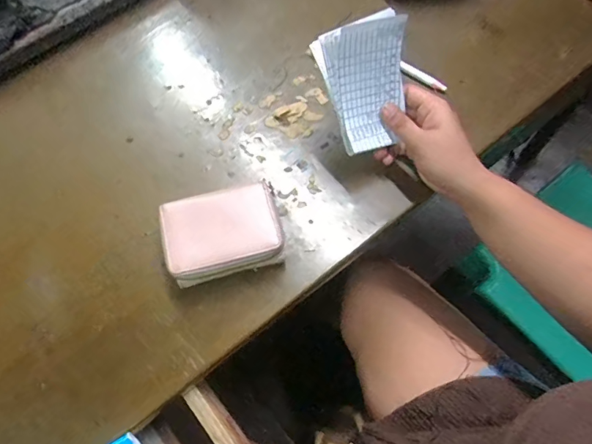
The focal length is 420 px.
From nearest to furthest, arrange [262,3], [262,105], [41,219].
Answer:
[41,219], [262,105], [262,3]

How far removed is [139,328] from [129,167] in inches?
7.50

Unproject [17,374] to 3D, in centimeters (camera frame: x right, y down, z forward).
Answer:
(-25.9, 14.3, 37.1)

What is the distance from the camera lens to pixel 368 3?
0.60 m

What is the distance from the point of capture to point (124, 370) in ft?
1.22

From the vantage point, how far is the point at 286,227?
1.414 feet

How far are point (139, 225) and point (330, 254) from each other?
8.01 inches

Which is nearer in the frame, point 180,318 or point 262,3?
point 180,318

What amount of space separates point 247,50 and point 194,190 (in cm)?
20.5

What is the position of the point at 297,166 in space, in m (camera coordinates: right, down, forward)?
(0.001, -0.059, 0.465)

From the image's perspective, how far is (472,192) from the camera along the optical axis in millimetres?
396

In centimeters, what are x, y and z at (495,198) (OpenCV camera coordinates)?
(18.3, -2.0, 39.0)

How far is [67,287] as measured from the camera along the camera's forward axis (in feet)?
1.33

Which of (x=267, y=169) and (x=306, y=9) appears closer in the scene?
(x=267, y=169)

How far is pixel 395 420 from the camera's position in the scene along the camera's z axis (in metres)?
0.46

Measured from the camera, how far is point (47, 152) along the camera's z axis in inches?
19.18

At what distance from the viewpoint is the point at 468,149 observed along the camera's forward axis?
1.306 ft

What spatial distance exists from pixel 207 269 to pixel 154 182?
0.477 feet

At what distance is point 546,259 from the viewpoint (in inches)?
14.83

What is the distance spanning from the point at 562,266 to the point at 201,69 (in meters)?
0.45

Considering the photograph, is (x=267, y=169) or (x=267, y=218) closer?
(x=267, y=218)

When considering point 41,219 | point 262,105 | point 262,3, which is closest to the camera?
point 41,219

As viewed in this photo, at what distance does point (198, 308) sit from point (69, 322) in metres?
0.12
